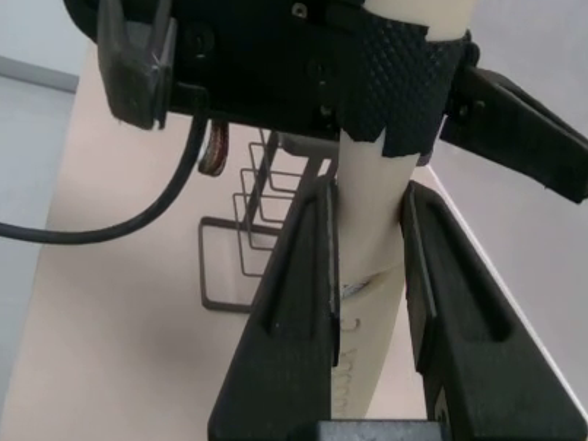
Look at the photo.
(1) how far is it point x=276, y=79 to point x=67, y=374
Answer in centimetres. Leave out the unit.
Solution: 34.2
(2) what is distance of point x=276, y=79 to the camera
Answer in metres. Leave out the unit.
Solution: 0.154
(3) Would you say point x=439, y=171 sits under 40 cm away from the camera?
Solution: No
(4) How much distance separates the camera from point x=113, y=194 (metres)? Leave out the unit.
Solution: 0.558
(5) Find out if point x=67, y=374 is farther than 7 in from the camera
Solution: Yes
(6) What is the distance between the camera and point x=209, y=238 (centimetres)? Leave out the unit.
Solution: 56.6
